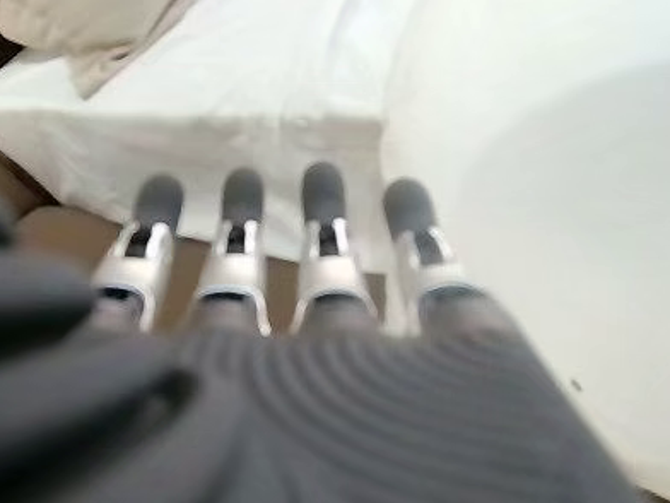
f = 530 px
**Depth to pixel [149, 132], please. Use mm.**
422 millimeters

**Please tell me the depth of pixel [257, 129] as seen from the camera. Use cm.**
39.2 centimeters

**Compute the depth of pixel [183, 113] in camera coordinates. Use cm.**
40.5 centimeters

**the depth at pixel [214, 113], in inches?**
15.6 inches

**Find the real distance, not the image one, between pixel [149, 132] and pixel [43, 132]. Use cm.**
11.9 centimeters

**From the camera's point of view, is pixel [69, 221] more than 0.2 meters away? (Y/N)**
Y

